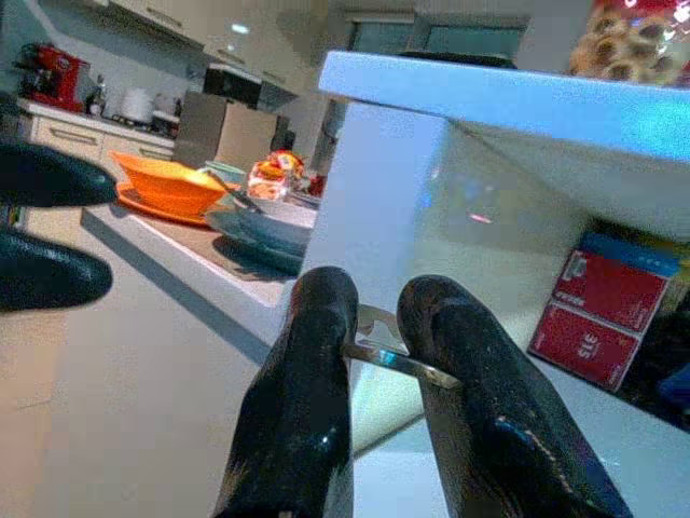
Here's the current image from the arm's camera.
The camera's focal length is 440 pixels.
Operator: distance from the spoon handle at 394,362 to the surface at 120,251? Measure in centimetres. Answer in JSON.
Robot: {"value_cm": 68.4}
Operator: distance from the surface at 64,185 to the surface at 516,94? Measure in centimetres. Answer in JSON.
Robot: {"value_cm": 25.7}
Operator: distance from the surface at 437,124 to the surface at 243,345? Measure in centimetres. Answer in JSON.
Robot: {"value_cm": 30.4}
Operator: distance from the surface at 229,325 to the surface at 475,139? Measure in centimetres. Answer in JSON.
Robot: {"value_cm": 31.9}
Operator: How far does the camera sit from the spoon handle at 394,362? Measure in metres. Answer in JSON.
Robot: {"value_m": 0.069}
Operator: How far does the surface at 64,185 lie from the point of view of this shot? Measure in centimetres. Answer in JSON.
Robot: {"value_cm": 19.6}
